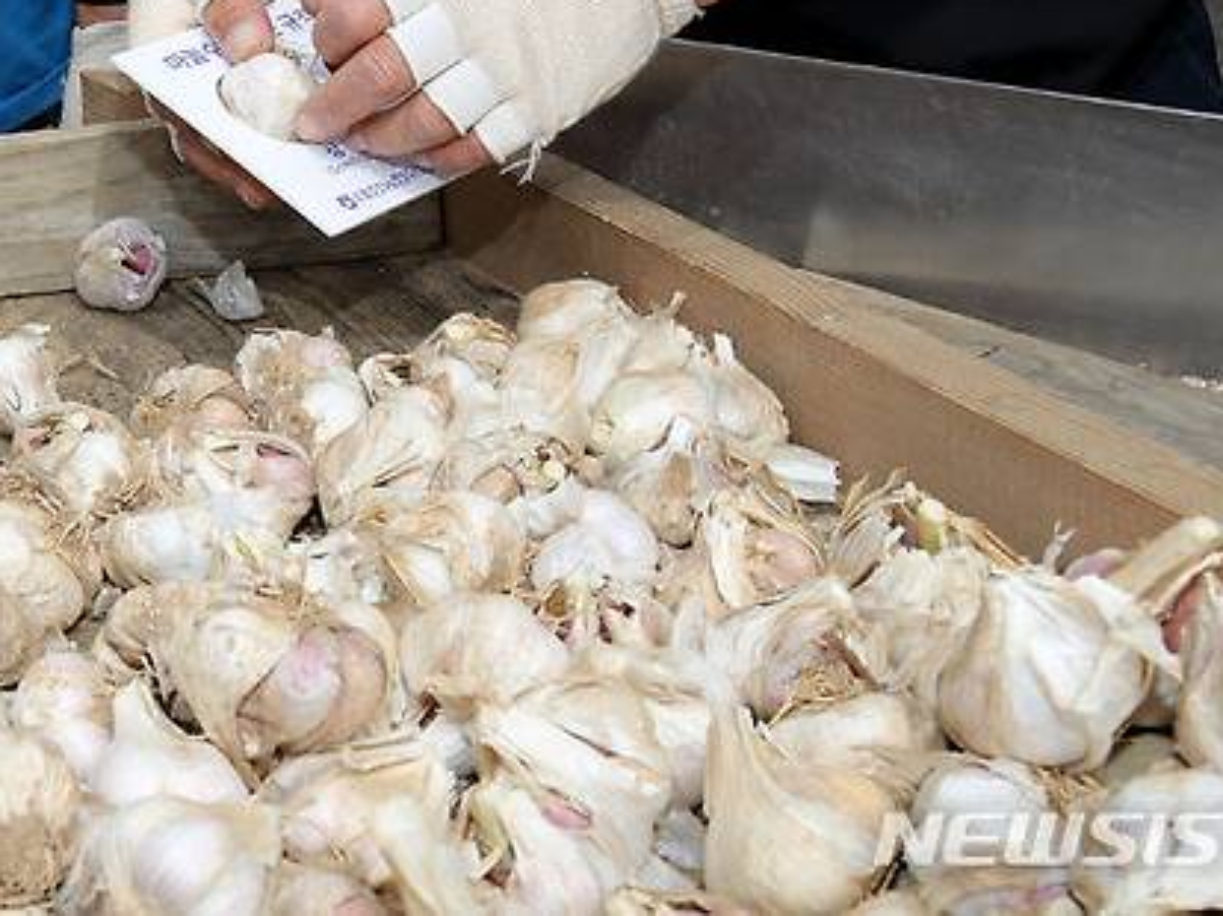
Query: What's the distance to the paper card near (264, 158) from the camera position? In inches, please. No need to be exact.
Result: Roughly 58 inches.
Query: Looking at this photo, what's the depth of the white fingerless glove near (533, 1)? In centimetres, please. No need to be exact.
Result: Roughly 144 centimetres.
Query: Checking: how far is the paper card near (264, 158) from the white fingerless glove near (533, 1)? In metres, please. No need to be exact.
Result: Roughly 0.15 metres.
